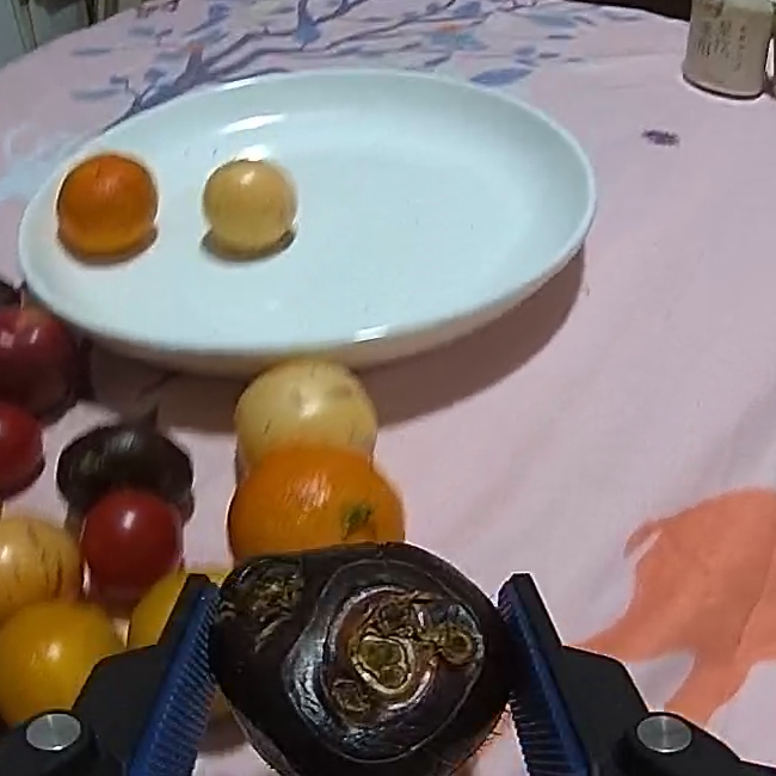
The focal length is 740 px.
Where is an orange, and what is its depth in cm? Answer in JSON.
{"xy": [308, 497], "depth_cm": 18.0}
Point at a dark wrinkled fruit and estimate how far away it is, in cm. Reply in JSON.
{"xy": [368, 669], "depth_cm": 9.9}
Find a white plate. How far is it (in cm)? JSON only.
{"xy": [441, 195], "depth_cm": 34.5}
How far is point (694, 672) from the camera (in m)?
0.171
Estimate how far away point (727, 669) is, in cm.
17.2
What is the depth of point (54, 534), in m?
0.181
